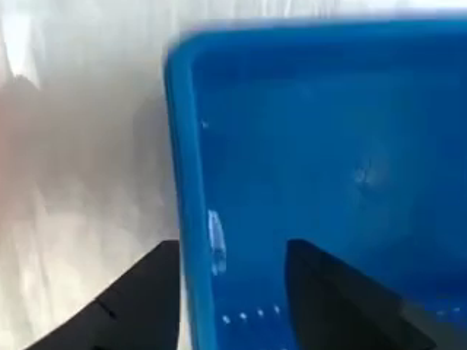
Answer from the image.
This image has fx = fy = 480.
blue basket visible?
yes
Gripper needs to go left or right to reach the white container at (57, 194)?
No white container in view, so I can't say.
